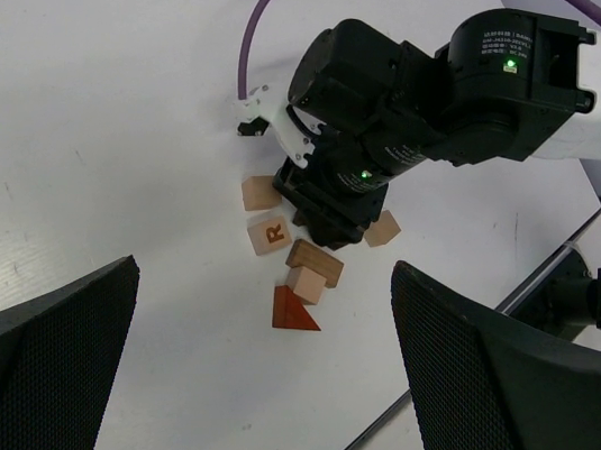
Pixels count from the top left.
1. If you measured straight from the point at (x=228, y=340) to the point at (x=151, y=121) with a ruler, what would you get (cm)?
22.8 centimetres
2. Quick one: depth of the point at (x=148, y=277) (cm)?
39.9 centimetres
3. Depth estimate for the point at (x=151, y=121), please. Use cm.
42.5 centimetres
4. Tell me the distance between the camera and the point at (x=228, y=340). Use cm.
42.5 centimetres
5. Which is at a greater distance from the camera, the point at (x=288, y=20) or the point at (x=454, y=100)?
the point at (x=288, y=20)
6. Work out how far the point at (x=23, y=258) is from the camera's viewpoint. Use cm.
35.3 centimetres
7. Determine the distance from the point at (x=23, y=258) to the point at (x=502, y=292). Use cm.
57.9 centimetres
